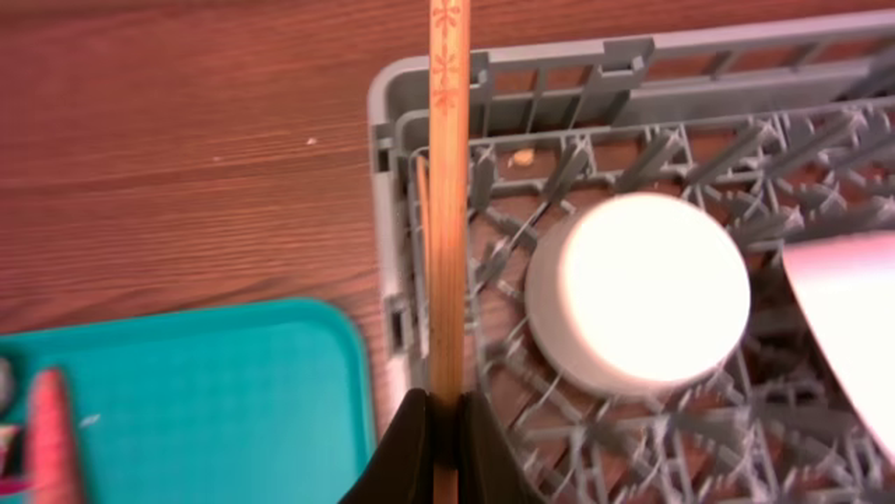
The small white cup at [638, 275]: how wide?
11.6 centimeters
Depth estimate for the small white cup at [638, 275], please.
23.2 centimeters
